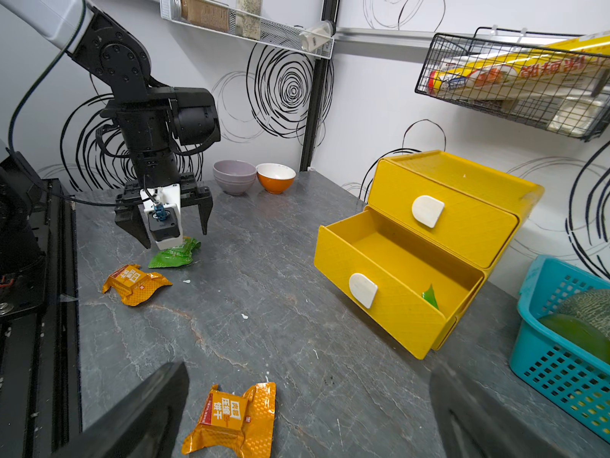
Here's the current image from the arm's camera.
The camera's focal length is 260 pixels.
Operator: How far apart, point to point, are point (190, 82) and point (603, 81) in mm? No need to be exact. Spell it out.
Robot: Seven hundred ninety-four millimetres
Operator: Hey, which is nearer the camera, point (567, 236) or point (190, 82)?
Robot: Point (567, 236)
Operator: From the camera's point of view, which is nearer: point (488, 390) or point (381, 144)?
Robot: Point (488, 390)
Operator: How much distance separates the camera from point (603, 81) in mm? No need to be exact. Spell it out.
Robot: Three hundred fourteen millimetres
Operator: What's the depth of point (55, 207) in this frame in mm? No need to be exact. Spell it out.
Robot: Five hundred fifteen millimetres
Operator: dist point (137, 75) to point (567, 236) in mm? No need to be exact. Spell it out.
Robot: Seven hundred forty-nine millimetres
